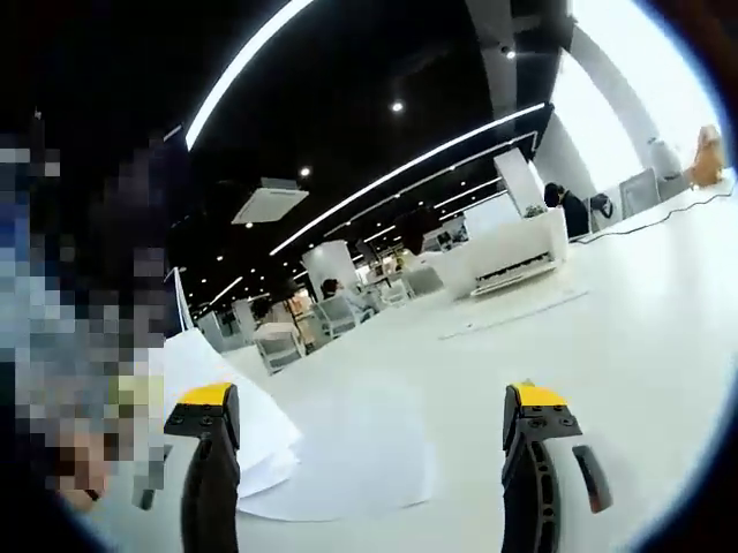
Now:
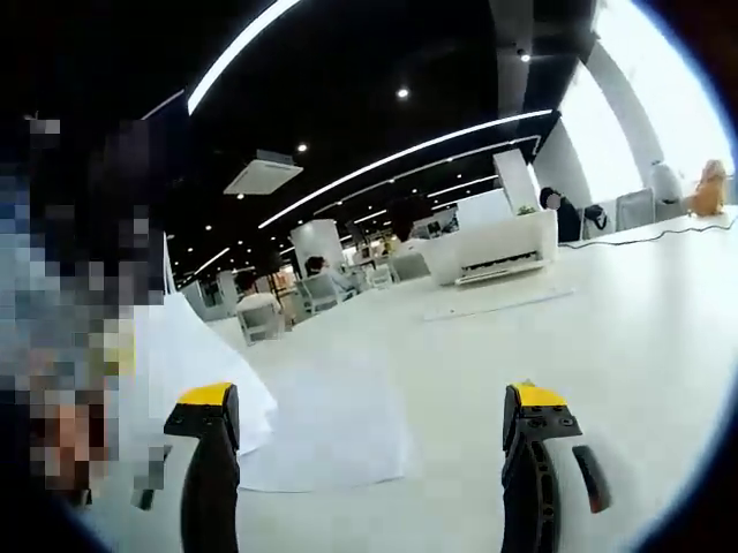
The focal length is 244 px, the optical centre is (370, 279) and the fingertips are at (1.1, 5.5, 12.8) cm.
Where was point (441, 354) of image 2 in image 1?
[461, 371]
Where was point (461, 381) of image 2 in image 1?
[483, 398]
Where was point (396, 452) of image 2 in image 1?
[420, 476]
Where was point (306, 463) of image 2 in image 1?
[333, 492]
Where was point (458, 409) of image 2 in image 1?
[480, 427]
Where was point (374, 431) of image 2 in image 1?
[398, 456]
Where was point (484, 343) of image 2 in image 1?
[504, 356]
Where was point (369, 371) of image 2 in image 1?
[391, 394]
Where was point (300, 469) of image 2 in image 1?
[327, 498]
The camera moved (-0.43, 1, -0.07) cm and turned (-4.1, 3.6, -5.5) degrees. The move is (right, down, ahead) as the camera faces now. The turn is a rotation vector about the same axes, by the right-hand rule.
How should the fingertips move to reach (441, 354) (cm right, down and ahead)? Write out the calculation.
Same point in image 1: (461, 371)
Lens distortion: small
With the camera's turn undone = (461, 371) rotated by (4.1, -3.6, 5.5) degrees = (434, 357)
Shift in x = 434 - 441 = -7 px, too small to triangulate
Depth by eye ≈ 27.9 cm
Right of the camera ≈ 8.7 cm
Down from the camera ≈ 9.1 cm
From the fingertips = (right, down, depth) - fingertips = (8.7, 9.1, 27.9) - (1.1, 5.5, 12.8) = (7.6, 3.6, 15.1) cm
Would closing now pinch that exact spot? no
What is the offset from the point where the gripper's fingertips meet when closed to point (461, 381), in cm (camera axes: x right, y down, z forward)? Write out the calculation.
Same point in image 1: (483, 398)
Lens distortion: too large to triangulate
Depth by eye ≈ 20.3 cm
Right of the camera ≈ 8.6 cm
Down from the camera ≈ 9.6 cm
From the fingertips = (right, down, depth) - fingertips = (8.6, 9.6, 20.3) - (1.1, 5.5, 12.8) = (7.5, 4.1, 7.5) cm
Would closing now pinch that exact spot? no
